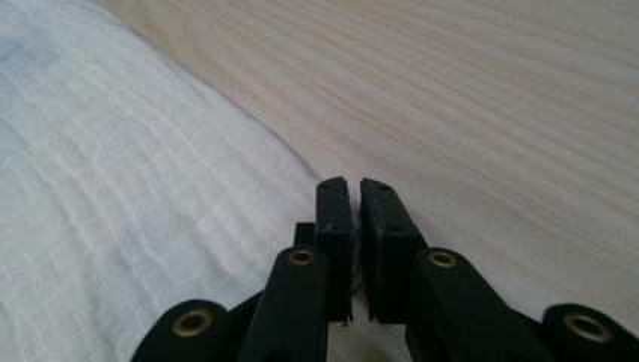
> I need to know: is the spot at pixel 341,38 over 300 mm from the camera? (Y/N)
N.
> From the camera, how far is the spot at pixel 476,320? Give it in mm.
About 52 mm.
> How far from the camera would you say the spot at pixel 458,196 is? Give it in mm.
119 mm from the camera.
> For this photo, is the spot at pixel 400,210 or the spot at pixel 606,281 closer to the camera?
The closer one is the spot at pixel 400,210.
